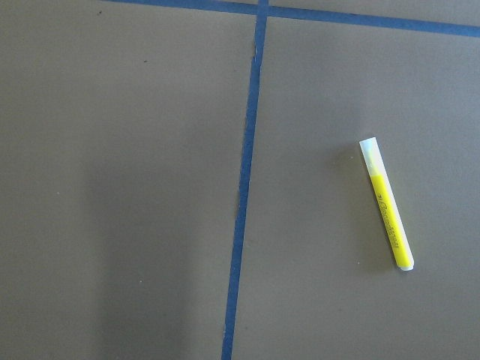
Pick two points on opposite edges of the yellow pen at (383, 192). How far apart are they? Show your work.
Real size ≈ 13.0 cm
Edge pixels: (367, 140), (407, 270)
Size in pixels = √((407 − 367)² + (270 − 140)²) = 136 px
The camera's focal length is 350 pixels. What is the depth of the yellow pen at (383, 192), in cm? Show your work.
Distance = focal length × real size ÷ size in pixels = 350 × 13.0 ÷ 136 = 33.5 cm
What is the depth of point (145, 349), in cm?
34.6
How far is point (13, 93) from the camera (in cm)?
34.2
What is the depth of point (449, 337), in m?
0.341
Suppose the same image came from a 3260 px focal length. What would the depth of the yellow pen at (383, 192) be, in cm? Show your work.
Distance = focal length × real size ÷ size in pixels = 3260 × 13.0 ÷ 136 = 311.6 cm
